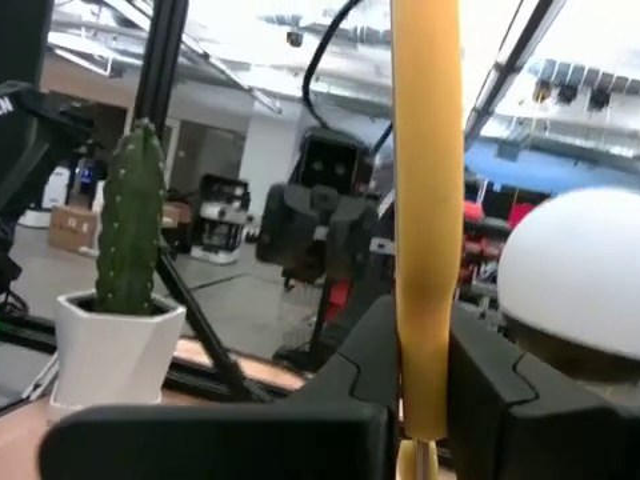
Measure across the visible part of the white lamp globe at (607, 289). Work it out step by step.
Real size ≈ 18.5 cm
Edges: (607, 188), (607, 380)
Size in pixels = 380 - 188 = 192 px
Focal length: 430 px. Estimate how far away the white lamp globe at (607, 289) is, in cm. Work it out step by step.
Distance = focal length × real size / size in pixels = 430 × 18.5 / 192 = 41.4 cm
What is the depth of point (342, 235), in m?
0.293
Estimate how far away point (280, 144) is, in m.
5.038
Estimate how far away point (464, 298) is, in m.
2.164
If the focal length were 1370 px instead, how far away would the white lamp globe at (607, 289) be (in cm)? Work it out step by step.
Distance = focal length × real size / size in pixels = 1370 × 18.5 / 192 = 132.0 cm
